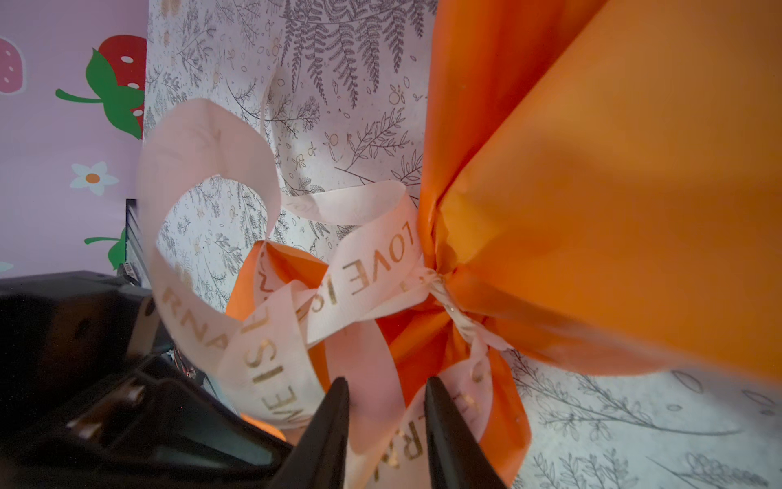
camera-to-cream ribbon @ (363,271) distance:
4 inches
